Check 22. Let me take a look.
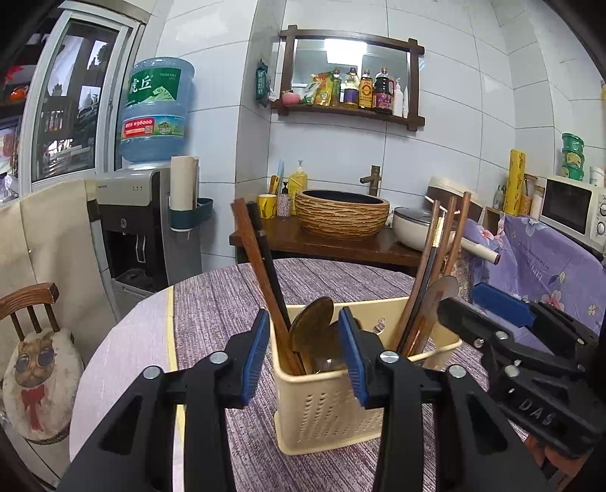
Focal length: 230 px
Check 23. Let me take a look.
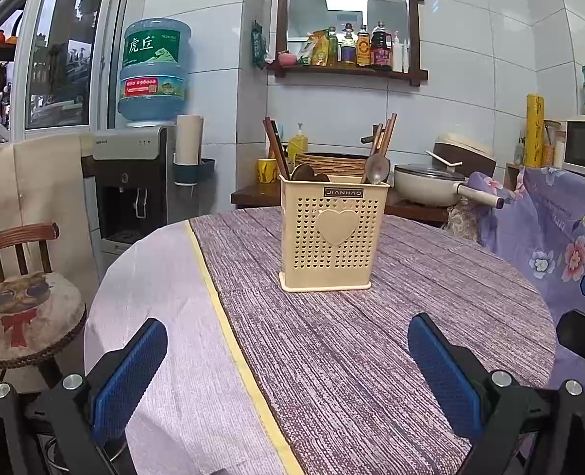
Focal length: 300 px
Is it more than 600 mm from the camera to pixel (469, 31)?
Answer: yep
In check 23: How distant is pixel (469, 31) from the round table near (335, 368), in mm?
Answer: 1661
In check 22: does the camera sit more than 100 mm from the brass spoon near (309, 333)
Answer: yep
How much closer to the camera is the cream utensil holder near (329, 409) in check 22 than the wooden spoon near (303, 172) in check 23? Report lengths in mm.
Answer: 267
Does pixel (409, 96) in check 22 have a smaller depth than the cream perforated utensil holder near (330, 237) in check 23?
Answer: nope
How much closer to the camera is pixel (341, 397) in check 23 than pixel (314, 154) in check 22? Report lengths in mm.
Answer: 860
